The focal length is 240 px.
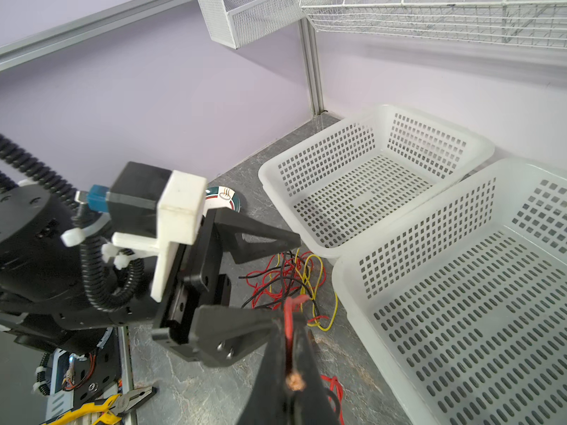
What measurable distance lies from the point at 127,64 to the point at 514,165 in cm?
74.3

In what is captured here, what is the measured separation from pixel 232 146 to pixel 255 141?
0.268ft

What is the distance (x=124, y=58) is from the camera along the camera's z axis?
50.8cm

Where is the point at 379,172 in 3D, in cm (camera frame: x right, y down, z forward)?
(21.9, -8.6, 54.0)

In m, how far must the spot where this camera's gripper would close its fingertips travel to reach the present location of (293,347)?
0.014

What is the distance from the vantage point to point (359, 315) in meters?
0.268

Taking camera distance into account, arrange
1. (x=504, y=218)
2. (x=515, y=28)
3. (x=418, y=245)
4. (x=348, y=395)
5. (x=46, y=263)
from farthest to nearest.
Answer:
(x=504, y=218) > (x=418, y=245) > (x=348, y=395) > (x=515, y=28) > (x=46, y=263)

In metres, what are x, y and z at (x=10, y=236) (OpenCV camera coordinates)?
(-0.160, 0.013, 0.142)

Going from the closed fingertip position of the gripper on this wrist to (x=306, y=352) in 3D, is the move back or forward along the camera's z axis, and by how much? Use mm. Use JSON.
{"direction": "back", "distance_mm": 18}

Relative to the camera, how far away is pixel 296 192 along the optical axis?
0.548 metres

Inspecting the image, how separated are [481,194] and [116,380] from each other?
63.5 centimetres

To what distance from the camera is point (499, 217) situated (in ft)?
1.267

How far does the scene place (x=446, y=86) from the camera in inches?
18.46

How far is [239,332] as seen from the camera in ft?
0.531

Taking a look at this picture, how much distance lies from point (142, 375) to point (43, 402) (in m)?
0.172

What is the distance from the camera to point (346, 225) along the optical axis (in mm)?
476

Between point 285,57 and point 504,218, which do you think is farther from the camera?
point 285,57

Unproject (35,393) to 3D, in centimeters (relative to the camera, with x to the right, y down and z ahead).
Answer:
(-42.1, 28.7, 42.0)

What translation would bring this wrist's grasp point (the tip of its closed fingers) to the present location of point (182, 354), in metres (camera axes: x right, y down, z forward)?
(-0.072, 0.048, 0.079)

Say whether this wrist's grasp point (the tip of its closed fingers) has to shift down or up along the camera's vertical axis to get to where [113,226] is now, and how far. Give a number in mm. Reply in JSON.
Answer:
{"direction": "up", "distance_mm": 40}

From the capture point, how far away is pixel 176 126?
632mm

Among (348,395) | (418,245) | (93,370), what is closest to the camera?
(348,395)

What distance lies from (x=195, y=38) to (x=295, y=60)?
29.9 cm

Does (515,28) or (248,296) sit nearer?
(515,28)

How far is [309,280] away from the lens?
1.397ft

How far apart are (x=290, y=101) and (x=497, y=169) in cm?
60.0

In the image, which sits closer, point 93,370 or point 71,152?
point 93,370
